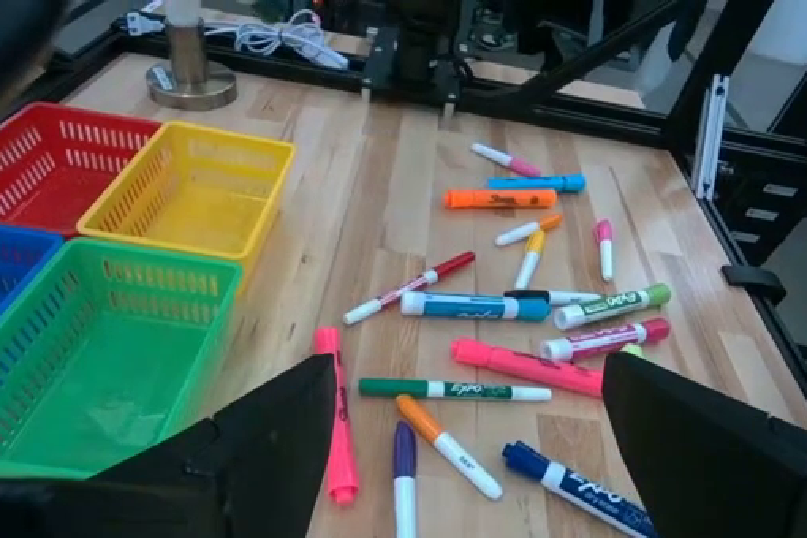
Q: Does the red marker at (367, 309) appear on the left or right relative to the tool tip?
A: Left!
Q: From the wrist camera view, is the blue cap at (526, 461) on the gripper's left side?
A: No.
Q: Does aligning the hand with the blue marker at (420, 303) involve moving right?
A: No.
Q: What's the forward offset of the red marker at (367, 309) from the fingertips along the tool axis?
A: I'd say 26.8 centimetres.
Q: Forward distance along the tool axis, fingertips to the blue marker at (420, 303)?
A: Still 27.4 centimetres.
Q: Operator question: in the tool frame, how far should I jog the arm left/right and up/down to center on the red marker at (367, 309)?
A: Aligning the claw with the red marker at (367, 309) in the tool frame takes 5.8 centimetres to the left and 9.3 centimetres down.
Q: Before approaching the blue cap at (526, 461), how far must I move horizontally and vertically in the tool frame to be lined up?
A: The alignment correction needed for the blue cap at (526, 461) in the gripper frame is 5.0 centimetres to the right and 15.4 centimetres down.
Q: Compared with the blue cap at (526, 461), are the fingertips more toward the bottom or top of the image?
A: The fingertips are nearer the top of the image than the blue cap at (526, 461).
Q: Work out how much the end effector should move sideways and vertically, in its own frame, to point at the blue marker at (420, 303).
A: Shift 1.8 centimetres to the left and 9.0 centimetres down.
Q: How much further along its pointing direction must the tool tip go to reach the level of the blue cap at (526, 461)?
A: About 16.7 centimetres.
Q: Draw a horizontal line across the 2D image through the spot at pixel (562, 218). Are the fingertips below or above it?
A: In the 2D image, the fingertips are below the spot at pixel (562, 218).
